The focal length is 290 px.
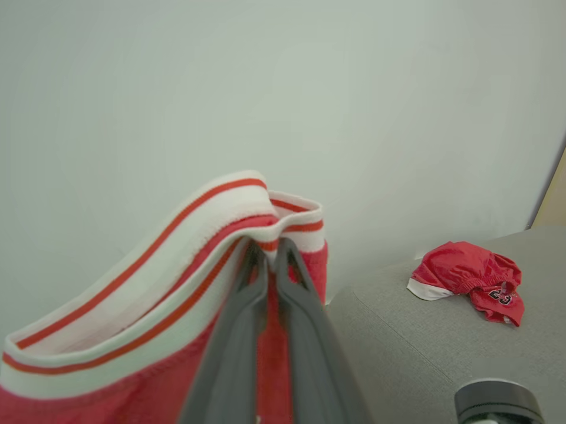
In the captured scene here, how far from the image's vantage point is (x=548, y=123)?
1191 mm

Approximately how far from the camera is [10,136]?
1.434ft

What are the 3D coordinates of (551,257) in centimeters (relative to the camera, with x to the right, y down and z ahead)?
(69.4, 11.8, 75.8)

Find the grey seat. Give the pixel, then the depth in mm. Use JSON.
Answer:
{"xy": [418, 347], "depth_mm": 492}

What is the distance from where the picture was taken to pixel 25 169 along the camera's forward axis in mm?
460

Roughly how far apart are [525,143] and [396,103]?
0.749 m

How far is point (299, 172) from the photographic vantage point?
0.722 metres

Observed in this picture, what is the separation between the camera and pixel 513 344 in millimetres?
467

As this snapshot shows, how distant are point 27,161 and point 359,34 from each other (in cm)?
71.5

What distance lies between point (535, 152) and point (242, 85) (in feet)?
4.213

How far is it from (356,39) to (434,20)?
24.9cm

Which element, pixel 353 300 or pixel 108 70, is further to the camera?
pixel 353 300

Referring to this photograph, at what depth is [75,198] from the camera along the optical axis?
0.510 meters

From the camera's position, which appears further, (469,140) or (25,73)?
(469,140)

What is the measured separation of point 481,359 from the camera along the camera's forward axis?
1.479ft

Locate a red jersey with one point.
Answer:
(146, 305)

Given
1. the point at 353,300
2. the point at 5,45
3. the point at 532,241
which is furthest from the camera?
the point at 532,241

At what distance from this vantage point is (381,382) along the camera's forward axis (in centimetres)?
51.5

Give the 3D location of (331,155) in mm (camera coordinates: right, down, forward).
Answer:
(123, -143, 751)
